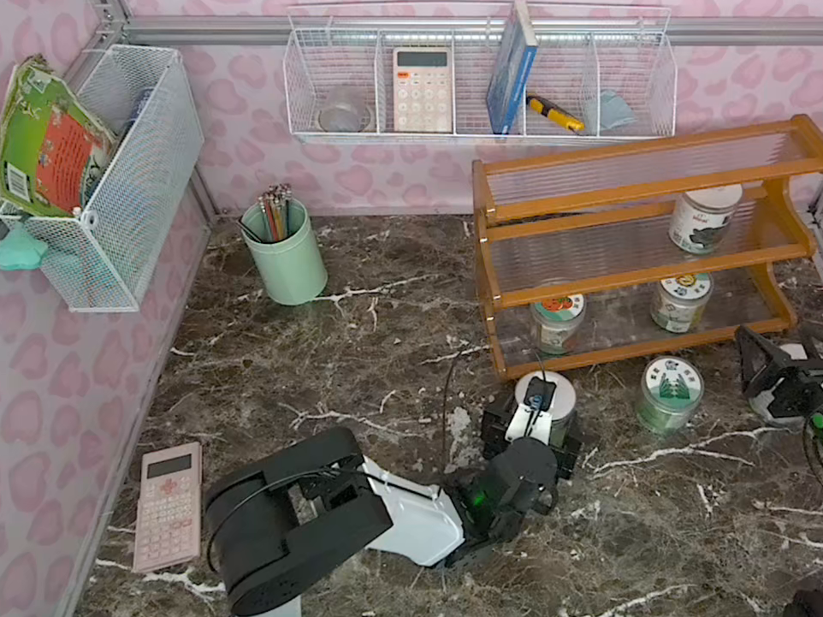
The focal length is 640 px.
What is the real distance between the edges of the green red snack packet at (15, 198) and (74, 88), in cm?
16.6
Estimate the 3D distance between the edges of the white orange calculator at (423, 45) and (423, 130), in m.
0.12
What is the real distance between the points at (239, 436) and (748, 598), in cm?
72.7
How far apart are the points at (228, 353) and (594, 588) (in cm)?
65.6
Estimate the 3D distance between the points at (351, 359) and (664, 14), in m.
0.73
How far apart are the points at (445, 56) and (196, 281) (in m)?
0.61
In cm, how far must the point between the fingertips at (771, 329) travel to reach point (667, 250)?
25.0
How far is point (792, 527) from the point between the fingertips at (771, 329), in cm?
30.0
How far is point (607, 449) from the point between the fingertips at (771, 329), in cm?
30.2
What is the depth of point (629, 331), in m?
1.06
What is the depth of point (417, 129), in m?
0.97
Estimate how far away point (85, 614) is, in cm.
79.4
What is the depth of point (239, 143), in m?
1.16
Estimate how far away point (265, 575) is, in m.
0.45
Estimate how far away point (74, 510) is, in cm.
87.5
